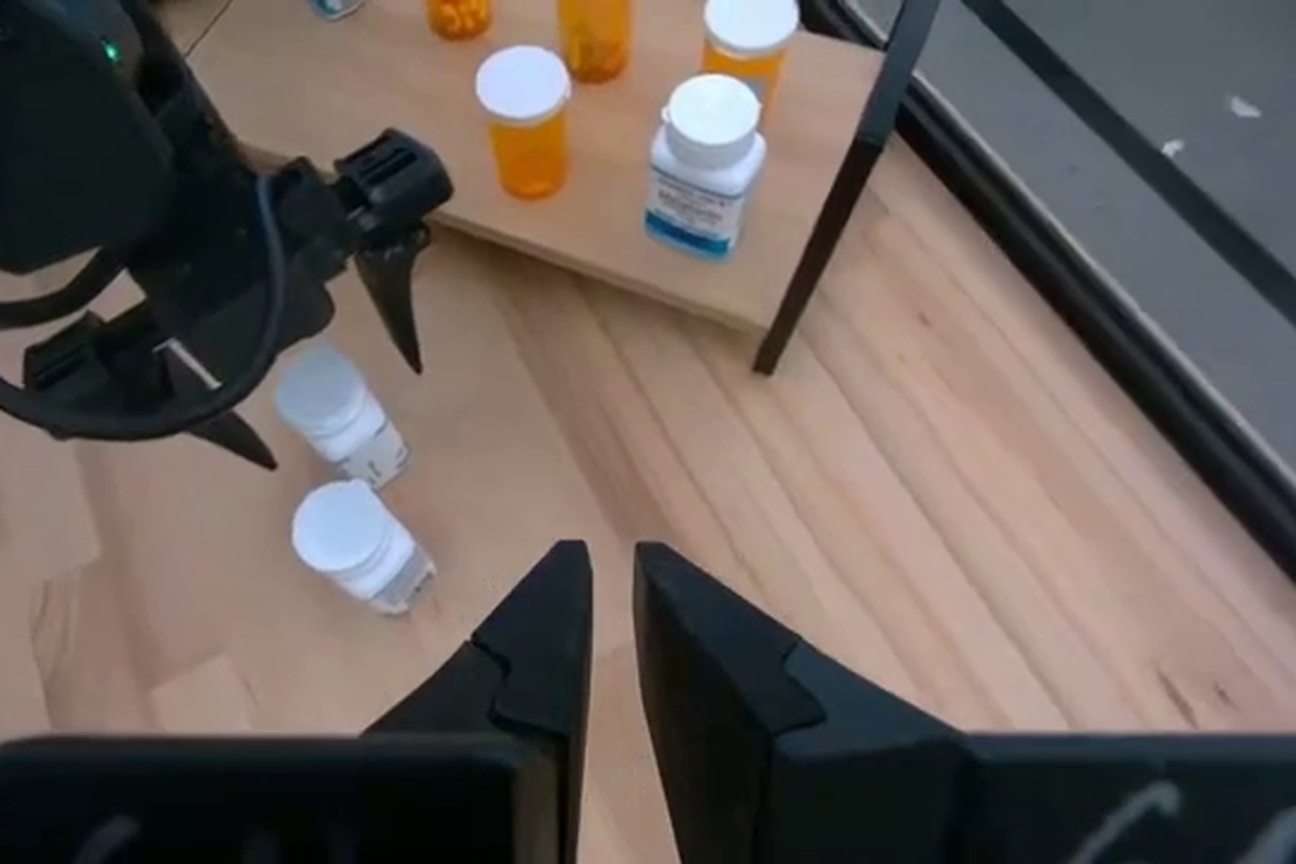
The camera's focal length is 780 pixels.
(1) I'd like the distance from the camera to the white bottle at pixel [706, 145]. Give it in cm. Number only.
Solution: 33.2
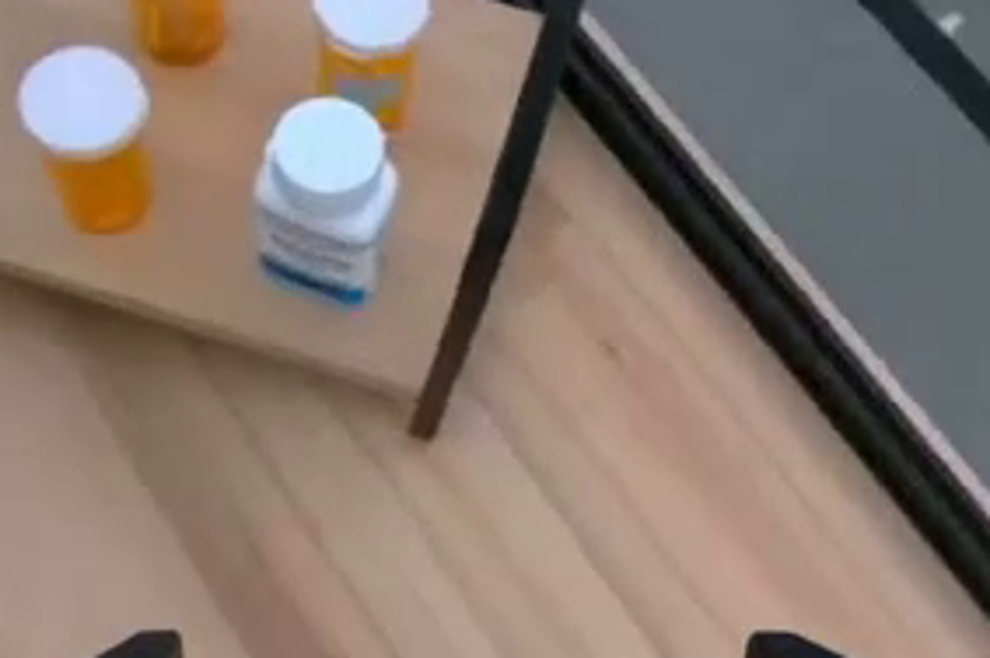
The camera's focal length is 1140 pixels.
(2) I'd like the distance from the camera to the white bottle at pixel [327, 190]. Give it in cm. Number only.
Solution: 39.1
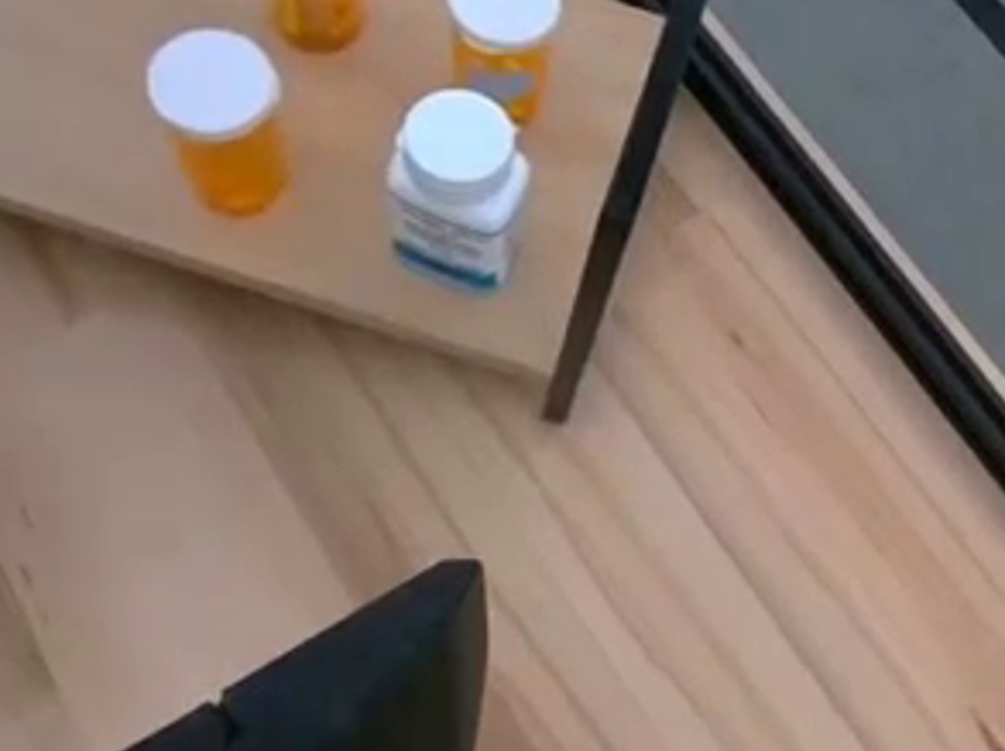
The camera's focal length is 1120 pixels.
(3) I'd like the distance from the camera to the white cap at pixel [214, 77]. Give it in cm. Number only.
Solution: 40.8
